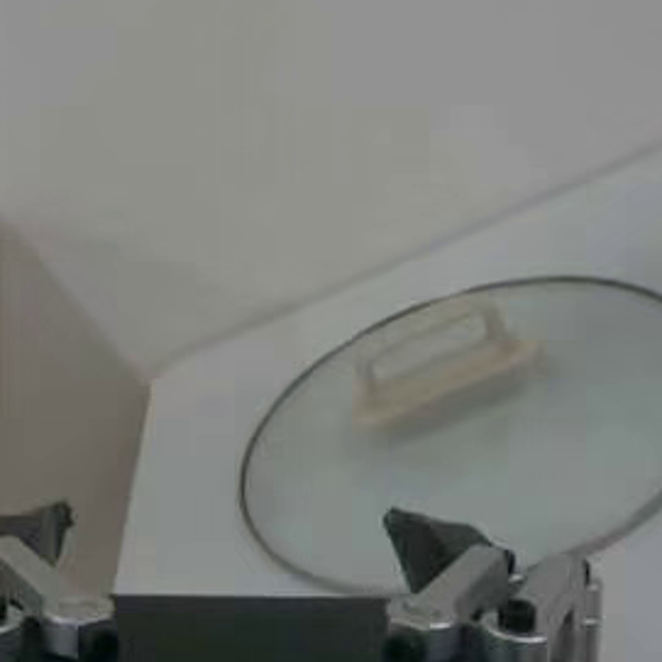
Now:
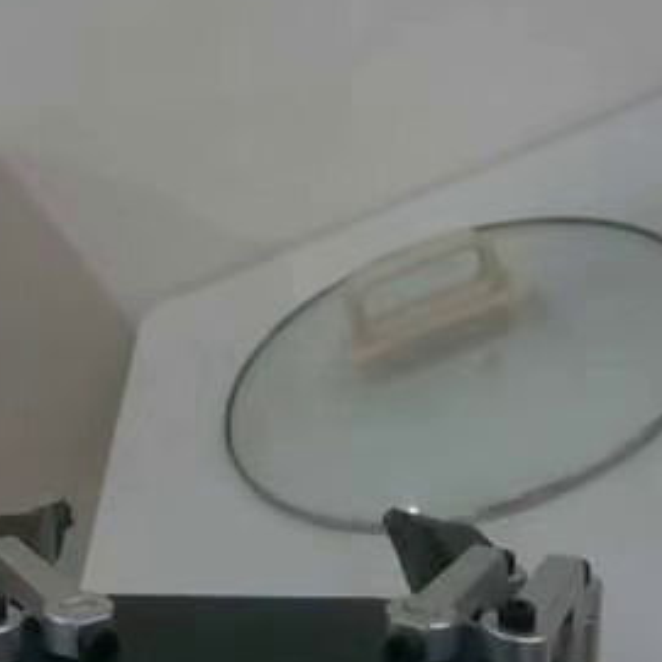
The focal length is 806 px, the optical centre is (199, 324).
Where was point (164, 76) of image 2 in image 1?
[173, 144]
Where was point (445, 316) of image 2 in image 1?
[455, 381]
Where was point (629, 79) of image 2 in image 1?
[625, 137]
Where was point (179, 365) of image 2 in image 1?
[193, 426]
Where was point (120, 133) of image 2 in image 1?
[131, 198]
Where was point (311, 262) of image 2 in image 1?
[320, 321]
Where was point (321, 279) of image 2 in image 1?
[330, 339]
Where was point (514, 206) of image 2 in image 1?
[518, 264]
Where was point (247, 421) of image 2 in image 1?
[263, 485]
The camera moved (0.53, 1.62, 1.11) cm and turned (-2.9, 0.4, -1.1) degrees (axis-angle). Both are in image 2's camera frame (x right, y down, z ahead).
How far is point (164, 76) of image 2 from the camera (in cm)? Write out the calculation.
Same point in image 1: (173, 144)
Lens distortion: small
Corrected for the turn = (173, 144) rotated by (2.9, -0.4, 1.1) degrees = (171, 100)
Parallax in y = 100 - 76 = 24 px
Pixels from centre = 100 - 324 = -224 px
Depth = (focal length * move down - pixels from centre * move ahead) / parallax = (806 * 1.62 - (-224) * 1.11) / 24 = (1305.72 - (-248.64)) / 24 = 1554.36 / 24 = 64.8 cm
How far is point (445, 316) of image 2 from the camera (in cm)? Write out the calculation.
Same point in image 1: (455, 381)
Lens distortion: small
Corrected for the turn = (455, 381) rotated by (2.9, -0.4, 1.1) degrees = (447, 345)
Parallax in y = 345 - 316 = 29 px
Pixels from centre = 345 - 324 = 21 px
Depth = (focal length * move down - pixels from centre * move ahead) / parallax = (806 * 1.62 - 21 * 1.11) / 29 = (1305.72 - 23.31) / 29 = 1282.41 / 29 = 44.2 cm
